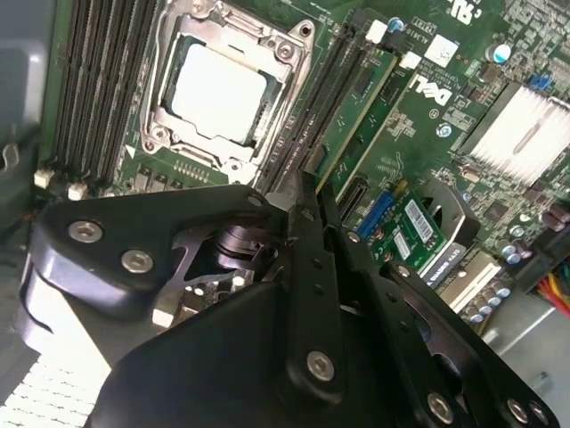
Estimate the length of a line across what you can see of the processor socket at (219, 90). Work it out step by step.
Actual span ≈ 7.7 cm
Edges: (151, 75), (291, 106)
Apparent span = √((291 - 151)² + (106 - 75)²) = 143 px
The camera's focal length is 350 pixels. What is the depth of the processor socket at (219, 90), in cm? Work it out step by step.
Depth = focal length × actual span / apparent span = 350 × 7.7 / 143 = 18.8 cm
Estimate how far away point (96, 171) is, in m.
0.218
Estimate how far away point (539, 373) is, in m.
0.213
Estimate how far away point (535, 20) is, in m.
0.170
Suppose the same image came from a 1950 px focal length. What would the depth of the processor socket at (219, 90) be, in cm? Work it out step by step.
Depth = focal length × actual span / apparent span = 1950 × 7.7 / 143 = 105.0 cm
